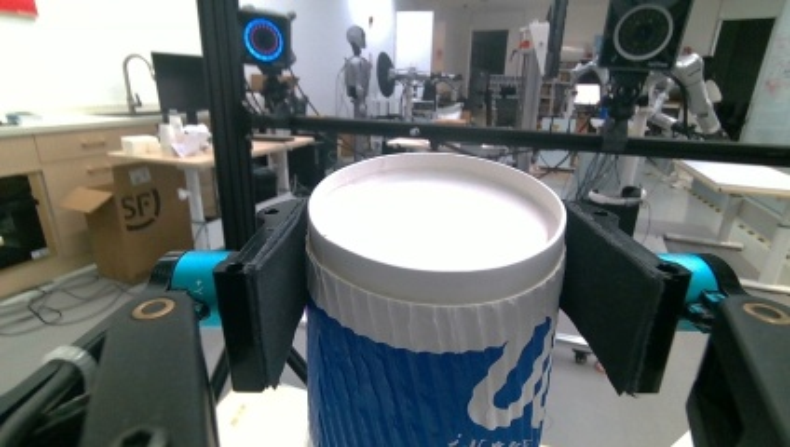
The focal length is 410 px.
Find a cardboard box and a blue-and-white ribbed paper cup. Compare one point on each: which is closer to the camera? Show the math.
Cardboard box: pixel (135, 209), depth ~ 212.3 cm
Blue-and-white ribbed paper cup: pixel (436, 235), depth ~ 8.6 cm
Comparison: 8.6 < 212.3
Closer: blue-and-white ribbed paper cup
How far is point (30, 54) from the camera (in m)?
2.283
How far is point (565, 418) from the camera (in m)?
1.400
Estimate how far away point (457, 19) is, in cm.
447.9
